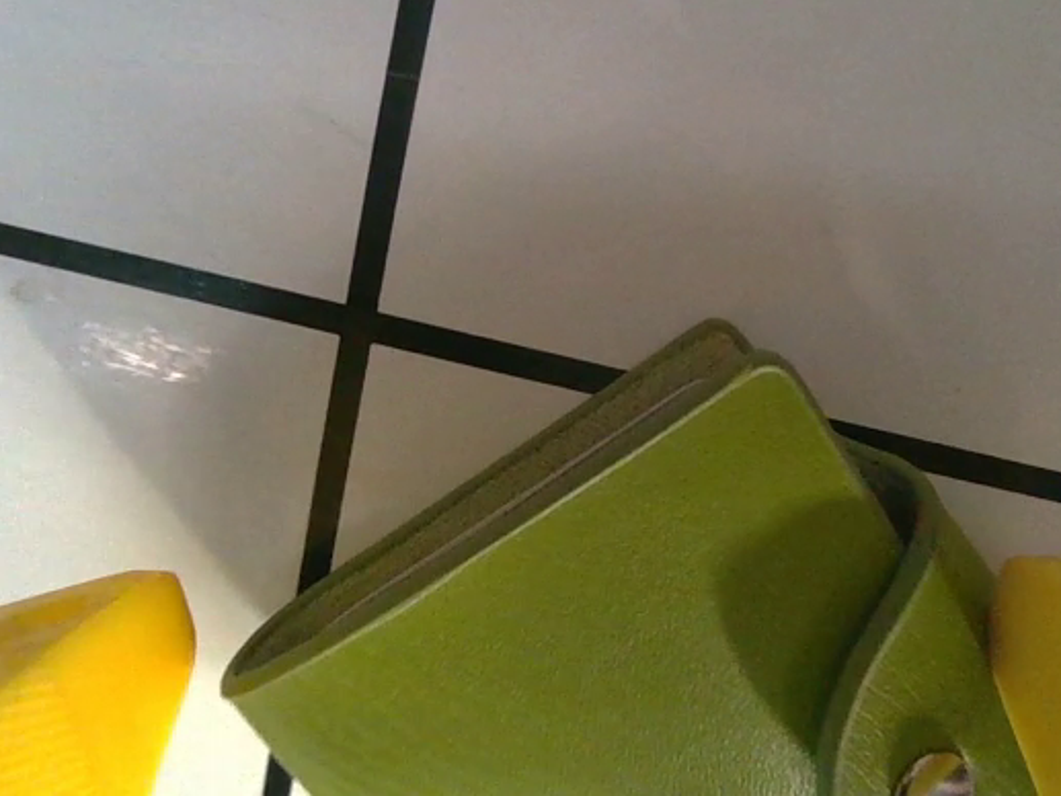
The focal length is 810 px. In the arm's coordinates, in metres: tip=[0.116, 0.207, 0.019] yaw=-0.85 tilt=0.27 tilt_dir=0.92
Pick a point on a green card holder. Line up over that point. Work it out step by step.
Green card holder: at (692, 591)
Spot straight below the gripper: (583, 611)
Error right in the picture ≈ 0.012 m
Error up in the picture ≈ 0.007 m
Picture right, in the arm's axes = (cos(yaw), sin(yaw)) = (cos(-0.85), sin(-0.85)) = (0.660, -0.751)
Picture up, in the arm's axes = (-sin(yaw), cos(yaw)) = (0.751, 0.660)
Move = error right × picture right + error up × picture up = 0.012 × (0.660, -0.751) + 0.007 × (0.751, 0.660) = (0.013, -0.004) m
New position = tip + move = (0.116, 0.207) + (0.013, -0.004) = (0.129, 0.203) m
Distance to move = √(0.013² + (-0.004)²) = 0.014 m
Lined up before the move (within 0.02 m)? 0.014 < 0.02, so yes
